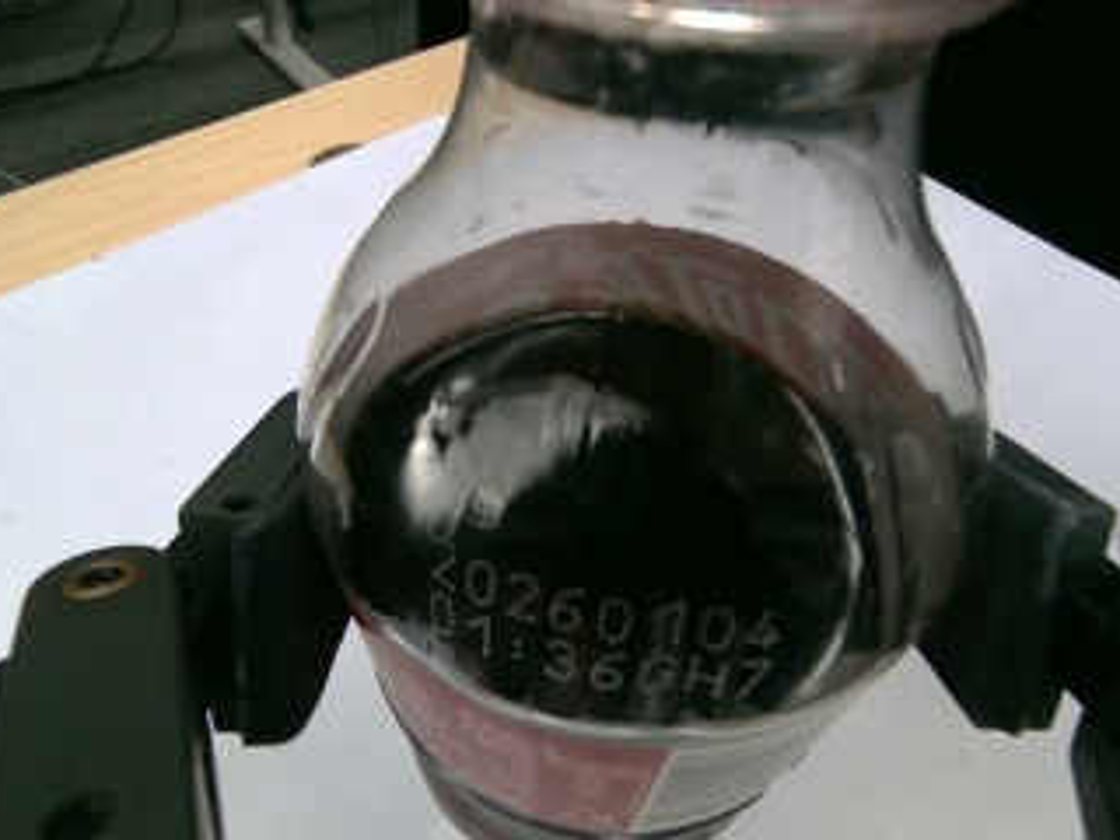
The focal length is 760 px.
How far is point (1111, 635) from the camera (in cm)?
7.2
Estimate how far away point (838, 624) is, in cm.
7.0
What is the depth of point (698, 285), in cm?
6.5
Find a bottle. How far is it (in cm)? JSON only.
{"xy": [642, 418], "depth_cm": 6.6}
